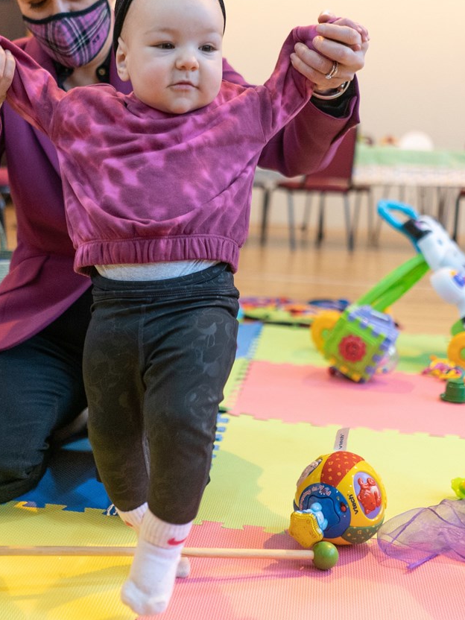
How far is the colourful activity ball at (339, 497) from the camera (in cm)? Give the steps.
Edge pixels: (339, 450), (339, 545)
Physical span ≈ 14.1 cm
Span in pixels = 545 - 450 = 95 px
Focal length ≈ 890 px
Distance = focal length · physical span / span in pixels = 890 · 14.1 / 95 = 132.1 cm
